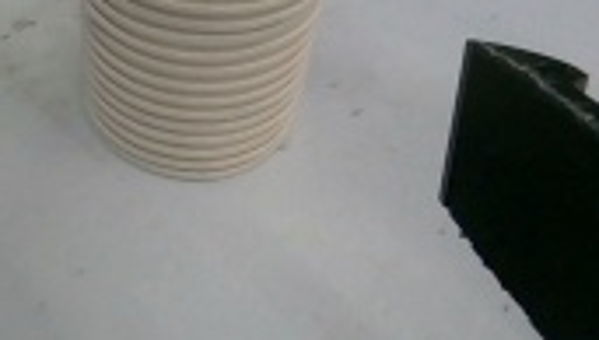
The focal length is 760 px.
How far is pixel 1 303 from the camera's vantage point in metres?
0.20

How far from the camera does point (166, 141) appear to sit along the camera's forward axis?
224 mm

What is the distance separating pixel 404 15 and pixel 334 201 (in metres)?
0.11

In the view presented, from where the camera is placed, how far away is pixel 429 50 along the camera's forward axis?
0.30 meters

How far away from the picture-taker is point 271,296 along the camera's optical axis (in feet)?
0.70

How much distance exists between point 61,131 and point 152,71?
0.05m

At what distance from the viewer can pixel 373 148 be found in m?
0.26

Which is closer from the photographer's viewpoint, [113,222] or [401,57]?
[113,222]

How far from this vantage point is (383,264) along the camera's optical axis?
0.23 metres

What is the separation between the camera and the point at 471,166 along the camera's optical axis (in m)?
0.12

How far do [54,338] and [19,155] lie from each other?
6.7 cm

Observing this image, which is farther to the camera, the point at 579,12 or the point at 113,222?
the point at 579,12

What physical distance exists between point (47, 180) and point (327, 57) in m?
0.12

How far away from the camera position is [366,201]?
244mm

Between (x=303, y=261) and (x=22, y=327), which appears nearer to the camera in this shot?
(x=22, y=327)

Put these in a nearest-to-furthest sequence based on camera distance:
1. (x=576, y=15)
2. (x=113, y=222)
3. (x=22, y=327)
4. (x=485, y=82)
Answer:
(x=485, y=82) → (x=22, y=327) → (x=113, y=222) → (x=576, y=15)

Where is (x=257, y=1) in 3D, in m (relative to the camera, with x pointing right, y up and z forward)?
(-0.011, 0.043, 0.196)

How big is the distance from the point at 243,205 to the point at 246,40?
0.06 metres

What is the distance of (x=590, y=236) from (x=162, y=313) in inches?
5.24

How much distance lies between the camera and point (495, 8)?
0.33m

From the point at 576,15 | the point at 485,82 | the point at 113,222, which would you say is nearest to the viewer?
the point at 485,82

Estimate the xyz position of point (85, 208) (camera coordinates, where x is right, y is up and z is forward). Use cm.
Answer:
(-6.4, -1.2, 22.2)

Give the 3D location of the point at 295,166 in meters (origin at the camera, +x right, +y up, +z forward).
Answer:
(-0.002, 0.001, 0.250)
